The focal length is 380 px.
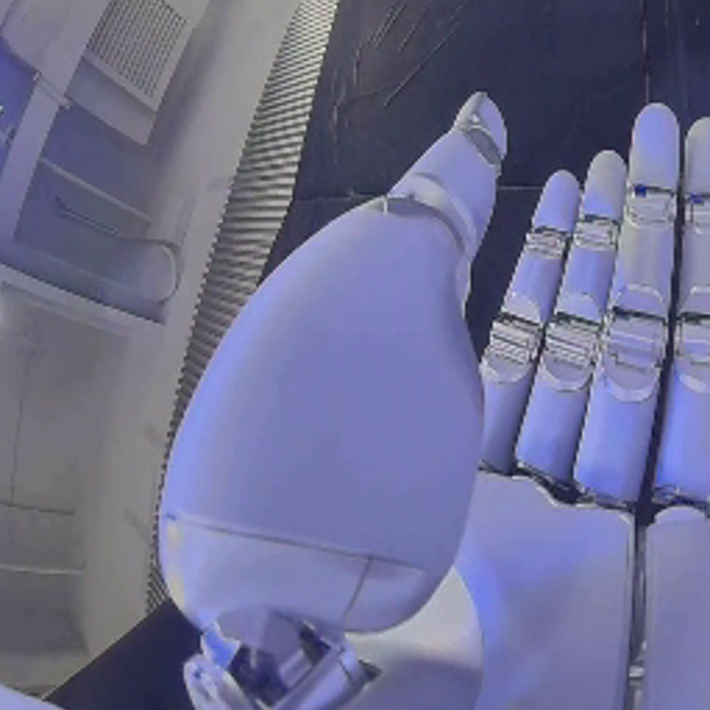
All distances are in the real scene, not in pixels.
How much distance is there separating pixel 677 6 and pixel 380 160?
2.622 ft

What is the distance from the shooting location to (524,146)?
26.43 inches

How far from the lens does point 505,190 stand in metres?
0.693

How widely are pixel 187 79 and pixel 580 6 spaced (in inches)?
70.57

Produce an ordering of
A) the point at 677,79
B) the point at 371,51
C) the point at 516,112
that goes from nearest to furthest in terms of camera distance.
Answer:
the point at 677,79
the point at 516,112
the point at 371,51

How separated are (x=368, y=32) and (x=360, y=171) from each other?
0.451m

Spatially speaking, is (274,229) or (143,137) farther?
(143,137)

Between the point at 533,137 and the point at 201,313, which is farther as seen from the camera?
the point at 201,313

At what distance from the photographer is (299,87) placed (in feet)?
4.353

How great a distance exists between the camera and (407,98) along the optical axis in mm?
911

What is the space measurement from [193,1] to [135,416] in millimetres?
1666

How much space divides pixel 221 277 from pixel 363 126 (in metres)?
0.800

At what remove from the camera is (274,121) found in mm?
1415

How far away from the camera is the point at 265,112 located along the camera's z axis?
148.5 centimetres

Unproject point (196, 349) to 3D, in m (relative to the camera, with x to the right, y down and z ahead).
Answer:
(-0.669, 0.001, 1.570)

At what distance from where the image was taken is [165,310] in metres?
1.699

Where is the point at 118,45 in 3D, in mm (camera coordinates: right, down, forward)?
(-1202, -1069, 1400)

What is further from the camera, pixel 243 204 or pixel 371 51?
pixel 243 204

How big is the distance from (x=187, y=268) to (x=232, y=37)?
3.322 ft

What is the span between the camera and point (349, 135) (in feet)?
3.478

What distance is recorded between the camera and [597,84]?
22.25 inches

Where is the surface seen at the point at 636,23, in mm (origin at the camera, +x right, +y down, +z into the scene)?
(571, -535, 501)

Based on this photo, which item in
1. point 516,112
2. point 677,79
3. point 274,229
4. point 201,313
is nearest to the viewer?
point 677,79
